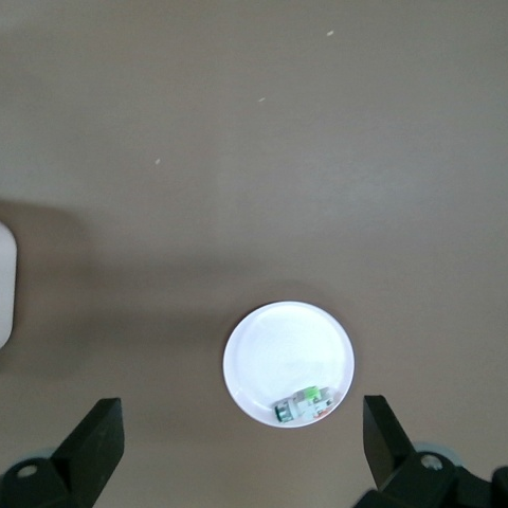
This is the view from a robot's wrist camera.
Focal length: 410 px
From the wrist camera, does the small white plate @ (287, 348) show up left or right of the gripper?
right

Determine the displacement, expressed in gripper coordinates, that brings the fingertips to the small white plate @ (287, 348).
1.6 inches to the right, then 4.9 inches down, then 16.4 inches forward

